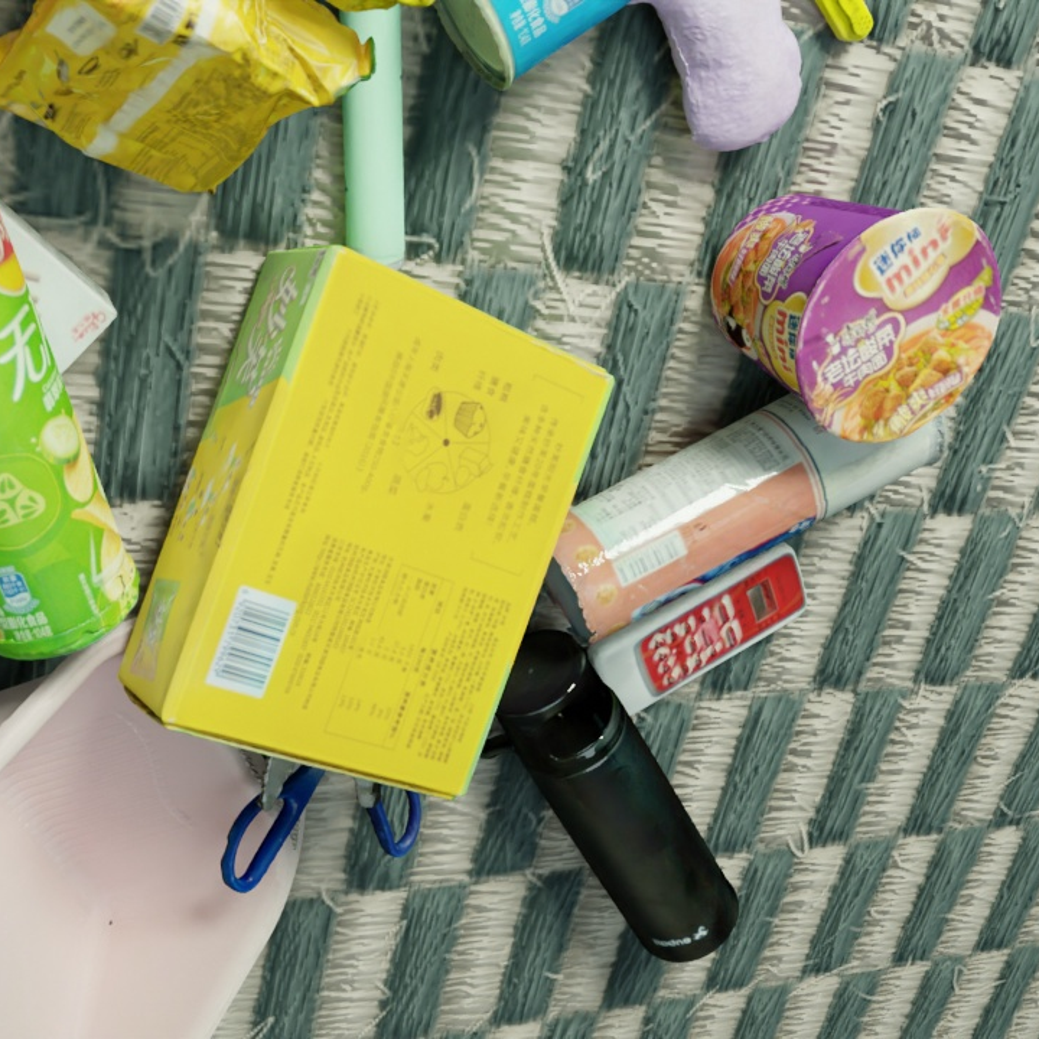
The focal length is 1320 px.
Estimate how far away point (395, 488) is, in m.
0.56
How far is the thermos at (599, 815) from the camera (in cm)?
77.1
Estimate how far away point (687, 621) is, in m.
0.75
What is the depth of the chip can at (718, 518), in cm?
69.1
